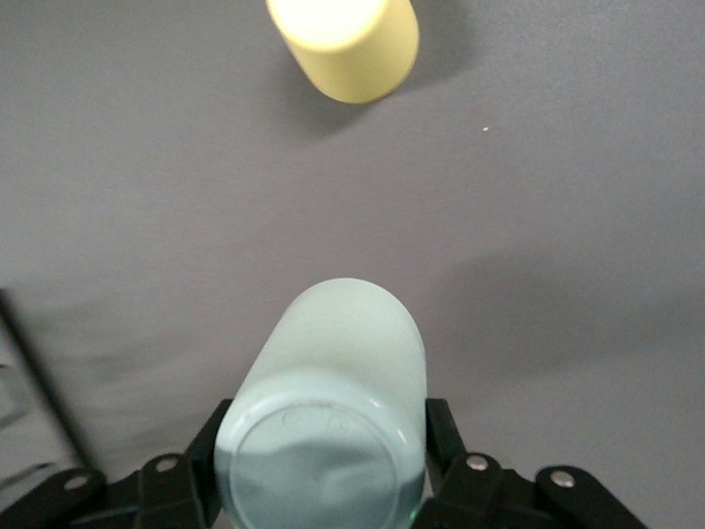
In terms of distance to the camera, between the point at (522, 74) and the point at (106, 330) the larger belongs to the point at (106, 330).
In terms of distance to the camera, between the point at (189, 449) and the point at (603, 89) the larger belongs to the point at (603, 89).
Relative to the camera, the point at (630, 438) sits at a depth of 0.30 meters.
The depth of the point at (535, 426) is 0.30 meters.
